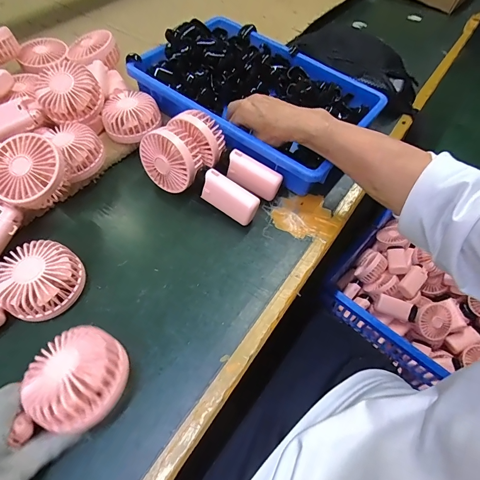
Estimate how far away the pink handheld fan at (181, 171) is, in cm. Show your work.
Edge pixels: (144, 136), (246, 226)
Actual span ≈ 18.9 cm
Span in pixels = √((246 − 144)² + (226 − 136)²) = 136 px
Focal length ≈ 330 px
Depth = focal length × actual span / span in pixels = 330 × 18.9 / 136 = 45.9 cm
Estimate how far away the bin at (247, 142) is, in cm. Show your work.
Edge pixels: (127, 57), (325, 180)
Actual span ≈ 38.4 cm
Span in pixels = √((325 − 127)² + (180 − 57)²) = 233 px
Depth = focal length × actual span / span in pixels = 330 × 38.4 / 233 = 54.4 cm
